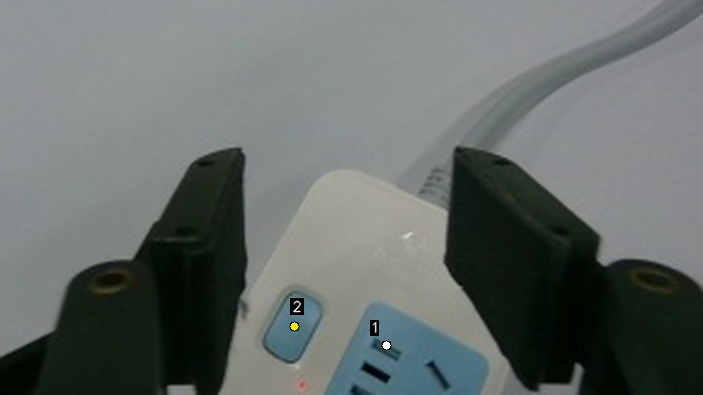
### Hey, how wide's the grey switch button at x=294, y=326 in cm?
roughly 1.1 centimetres

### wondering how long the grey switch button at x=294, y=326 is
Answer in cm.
roughly 1.8 centimetres

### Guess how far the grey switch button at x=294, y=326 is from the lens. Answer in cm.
roughly 14.3 centimetres

